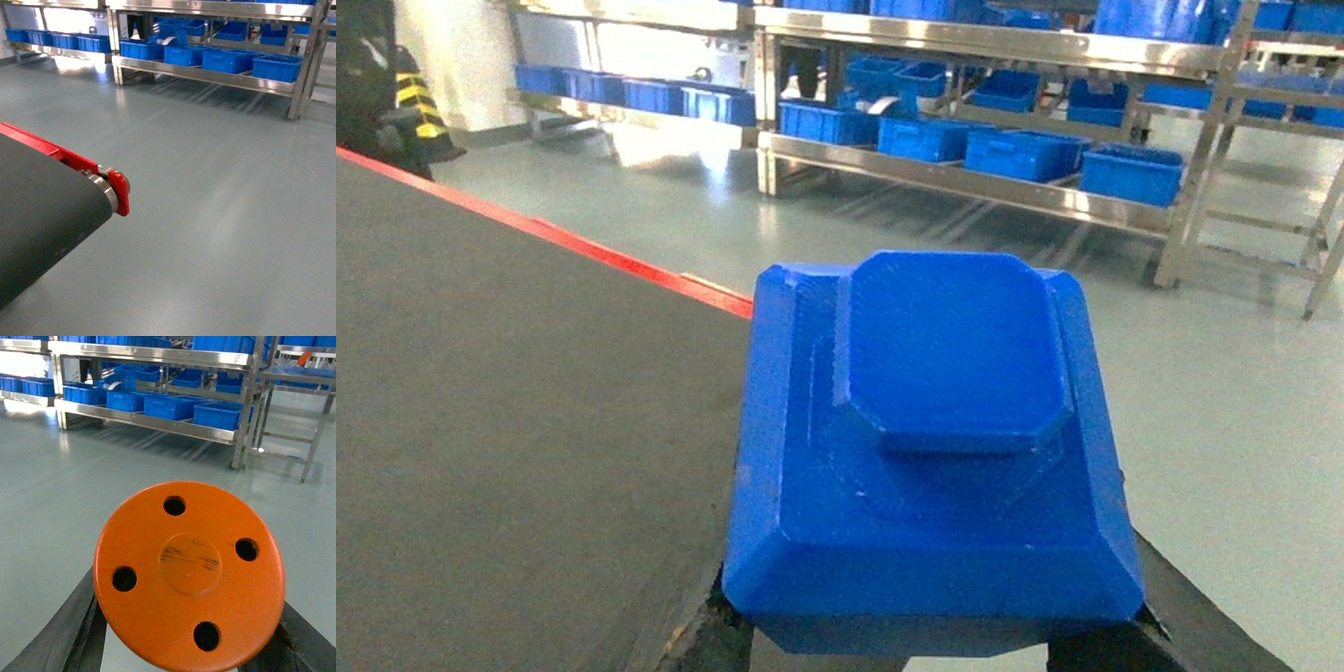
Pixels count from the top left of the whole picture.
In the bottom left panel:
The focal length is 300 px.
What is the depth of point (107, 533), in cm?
7.0
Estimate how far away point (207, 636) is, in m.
0.067
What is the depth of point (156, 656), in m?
0.062
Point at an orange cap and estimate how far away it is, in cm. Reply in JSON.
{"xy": [191, 572], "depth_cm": 6.7}
